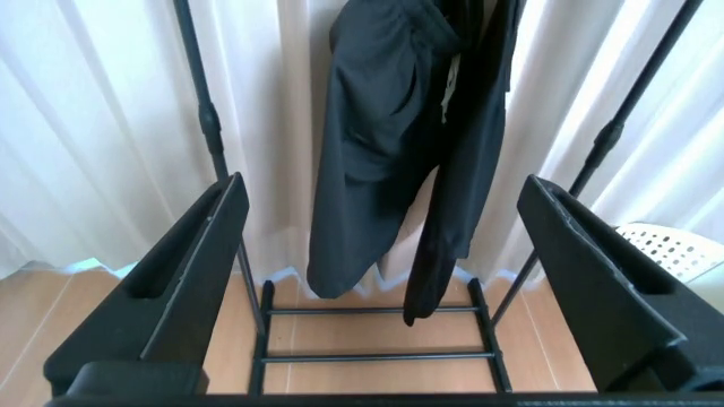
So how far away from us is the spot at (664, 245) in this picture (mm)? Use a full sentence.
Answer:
From where the picture was taken, the spot at (664, 245) is about 1265 millimeters away.
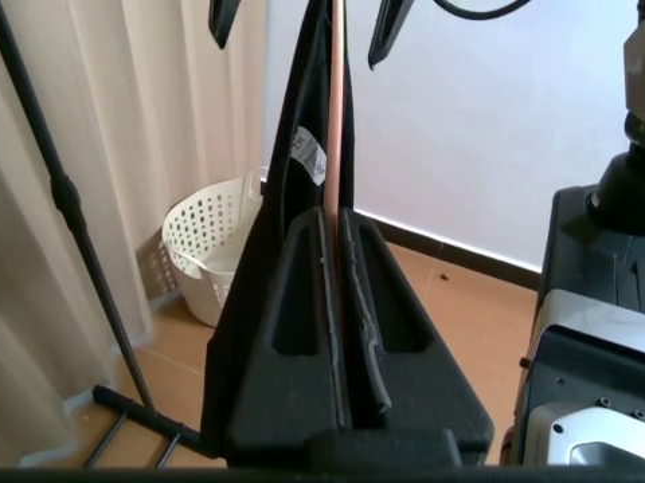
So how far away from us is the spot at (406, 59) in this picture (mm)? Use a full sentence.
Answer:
From where the picture was taken, the spot at (406, 59) is about 1371 millimeters away.
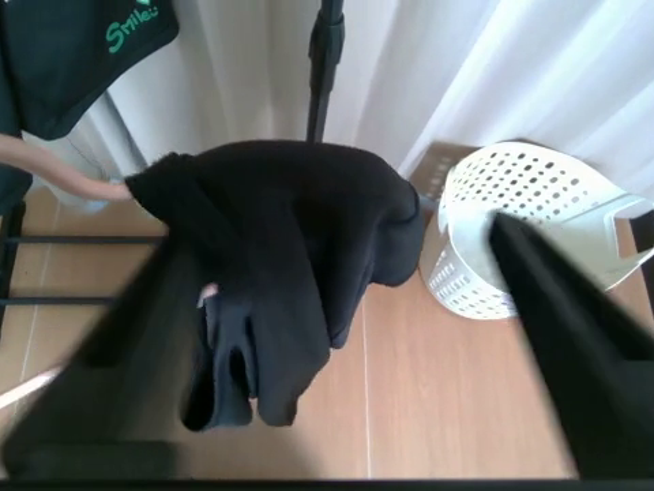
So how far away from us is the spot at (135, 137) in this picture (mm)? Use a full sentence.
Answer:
From where the picture was taken, the spot at (135, 137) is about 922 millimeters away.
